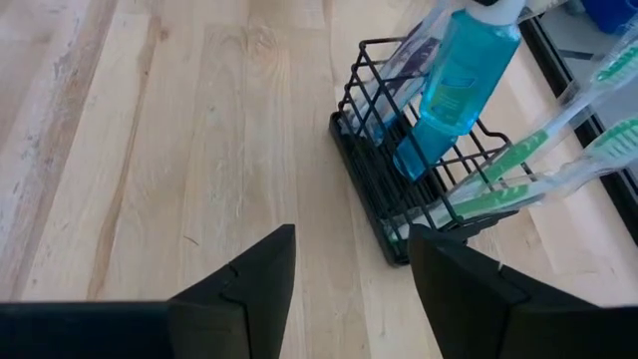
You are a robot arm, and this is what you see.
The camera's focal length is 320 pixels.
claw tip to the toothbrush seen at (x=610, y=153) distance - 11.8 centimetres
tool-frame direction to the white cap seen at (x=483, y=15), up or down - up
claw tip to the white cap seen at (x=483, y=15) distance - 12.9 centimetres
